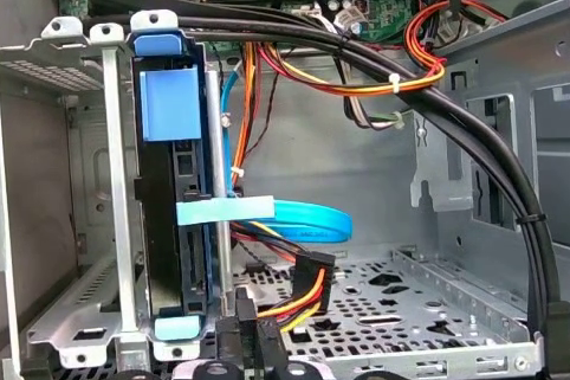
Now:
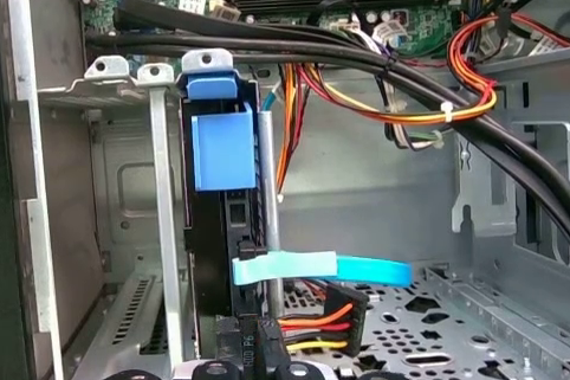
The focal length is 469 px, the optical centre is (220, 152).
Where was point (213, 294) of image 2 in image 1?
[163, 243]
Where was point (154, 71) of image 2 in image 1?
[105, 30]
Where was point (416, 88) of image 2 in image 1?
[369, 64]
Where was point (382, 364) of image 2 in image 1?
[337, 324]
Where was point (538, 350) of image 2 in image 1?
[483, 308]
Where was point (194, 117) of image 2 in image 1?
[142, 73]
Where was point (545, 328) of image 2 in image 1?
[498, 295]
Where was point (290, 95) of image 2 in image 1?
[249, 72]
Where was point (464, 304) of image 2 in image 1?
[424, 277]
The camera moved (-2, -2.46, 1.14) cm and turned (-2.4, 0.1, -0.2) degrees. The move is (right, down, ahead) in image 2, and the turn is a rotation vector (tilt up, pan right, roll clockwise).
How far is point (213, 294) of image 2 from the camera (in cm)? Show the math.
In image 1: (163, 243)
Lens distortion: small
Without the rotation = (163, 243) rotated by (2.4, -0.1, 0.2) degrees = (162, 223)
Parallax in y = 223 - 294 = -71 px
Pixels from centre = 223 - 152 = 71 px
Depth = (focal length * move down - pixels from centre * move ahead) / parallax = (469 * (-2.46) - 71 * 1.14) / (-71) = (-1153.74 - 80.94) / (-71) = -1234.68 / (-71) = 17.4 cm
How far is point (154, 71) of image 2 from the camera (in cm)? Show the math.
In image 1: (105, 30)
Lens distortion: small
Without the rotation = (105, 30) rotated by (2.4, -0.1, 0.2) degrees = (103, 8)
Parallax in y = 8 - 71 = -63 px
Pixels from centre = 8 - 152 = -144 px
Depth = (focal length * move down - pixels from centre * move ahead) / parallax = (469 * (-2.46) - (-144) * 1.14) / (-63) = (-1153.74 - (-164.16)) / (-63) = -989.58 / (-63) = 15.7 cm
